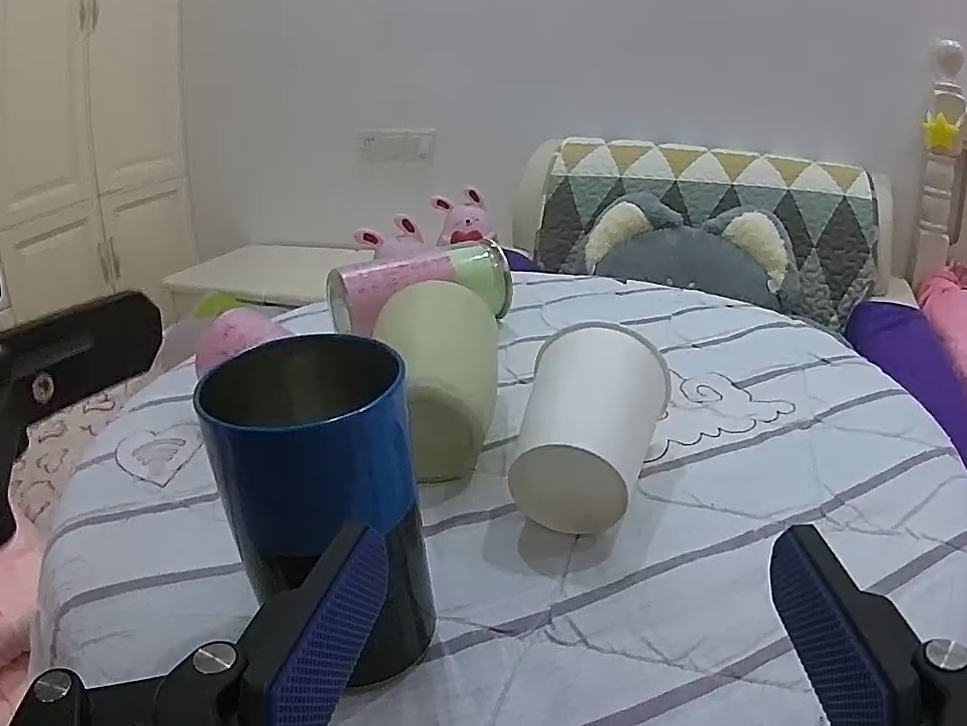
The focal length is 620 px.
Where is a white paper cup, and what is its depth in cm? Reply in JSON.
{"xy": [600, 385], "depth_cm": 27.9}
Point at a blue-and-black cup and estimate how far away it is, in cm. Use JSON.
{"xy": [295, 407], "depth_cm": 19.7}
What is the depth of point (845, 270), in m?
1.047
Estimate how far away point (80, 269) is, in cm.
146.0
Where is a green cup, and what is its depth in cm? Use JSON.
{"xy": [439, 326], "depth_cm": 32.1}
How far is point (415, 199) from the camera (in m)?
1.544
